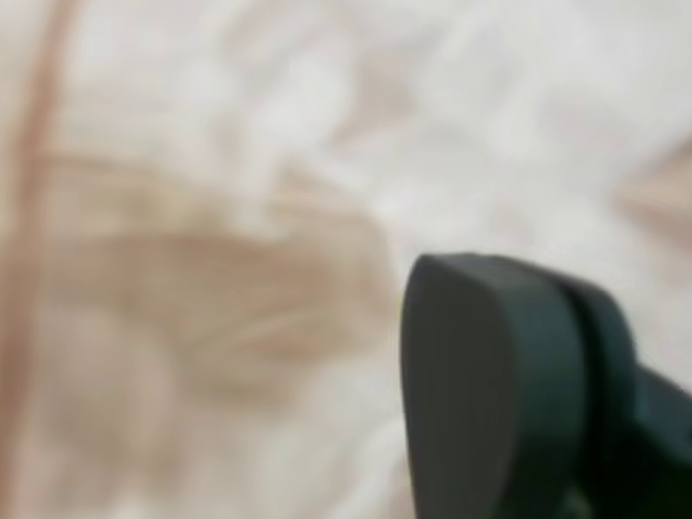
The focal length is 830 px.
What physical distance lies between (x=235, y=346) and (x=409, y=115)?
0.044m

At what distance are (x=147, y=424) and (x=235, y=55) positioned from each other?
0.056m

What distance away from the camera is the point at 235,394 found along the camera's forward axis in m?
0.126

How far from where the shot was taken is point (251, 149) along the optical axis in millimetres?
125

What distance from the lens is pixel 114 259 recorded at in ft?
0.395

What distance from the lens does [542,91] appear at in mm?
139

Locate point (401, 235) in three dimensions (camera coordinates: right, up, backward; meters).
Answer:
(0.008, 0.003, -0.132)

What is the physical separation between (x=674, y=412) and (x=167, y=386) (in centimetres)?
7.1

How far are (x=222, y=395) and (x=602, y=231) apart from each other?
0.219 ft

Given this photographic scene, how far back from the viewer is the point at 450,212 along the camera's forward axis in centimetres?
13.5

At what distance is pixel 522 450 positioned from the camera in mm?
78

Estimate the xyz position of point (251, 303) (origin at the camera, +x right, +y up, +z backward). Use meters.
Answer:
(-0.015, -0.007, -0.125)

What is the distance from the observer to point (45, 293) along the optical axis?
0.118 metres

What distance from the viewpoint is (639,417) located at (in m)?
0.080

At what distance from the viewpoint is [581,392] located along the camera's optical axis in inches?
3.11

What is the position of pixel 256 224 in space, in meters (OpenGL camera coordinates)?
(-0.014, 0.005, -0.125)
